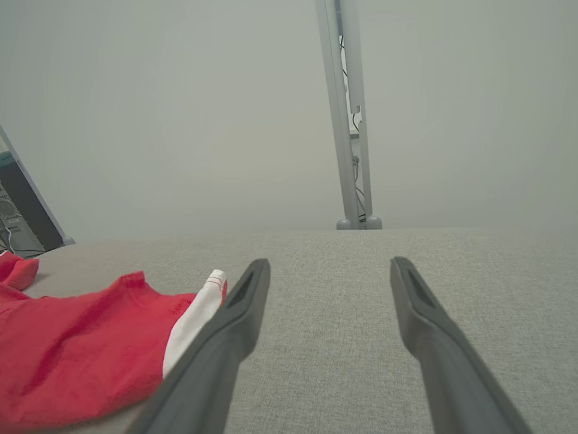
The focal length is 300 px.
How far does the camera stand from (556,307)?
8.97 inches

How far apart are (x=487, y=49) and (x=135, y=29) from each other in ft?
2.319

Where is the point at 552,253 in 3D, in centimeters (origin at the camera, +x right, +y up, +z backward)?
(29.2, -4.1, -29.5)

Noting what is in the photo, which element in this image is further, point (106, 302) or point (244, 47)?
point (244, 47)

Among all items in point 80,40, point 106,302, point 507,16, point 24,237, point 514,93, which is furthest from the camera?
point 24,237

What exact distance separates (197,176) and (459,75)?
2.064ft

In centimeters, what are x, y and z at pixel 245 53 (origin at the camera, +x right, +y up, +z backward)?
(-8.7, 33.2, -62.1)

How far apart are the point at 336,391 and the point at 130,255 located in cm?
39.5

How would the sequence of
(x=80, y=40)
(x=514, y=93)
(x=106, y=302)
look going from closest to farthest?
1. (x=106, y=302)
2. (x=514, y=93)
3. (x=80, y=40)

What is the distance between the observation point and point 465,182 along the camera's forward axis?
60.6 cm

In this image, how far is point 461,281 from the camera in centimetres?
28.3

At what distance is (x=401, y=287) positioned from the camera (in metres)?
0.091

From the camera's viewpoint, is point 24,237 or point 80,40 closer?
point 80,40

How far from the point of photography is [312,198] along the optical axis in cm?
73.1

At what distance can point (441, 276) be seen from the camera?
294 mm

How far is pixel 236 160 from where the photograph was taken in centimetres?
73.9

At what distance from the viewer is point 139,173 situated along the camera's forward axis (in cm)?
83.7

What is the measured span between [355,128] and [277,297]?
44.8 centimetres

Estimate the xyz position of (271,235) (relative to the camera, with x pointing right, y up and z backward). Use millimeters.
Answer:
(-25, -28, -456)

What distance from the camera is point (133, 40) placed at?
0.675 meters

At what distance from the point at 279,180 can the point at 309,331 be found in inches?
20.14

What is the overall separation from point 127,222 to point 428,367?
1.004 metres

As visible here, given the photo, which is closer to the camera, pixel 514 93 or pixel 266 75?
pixel 514 93
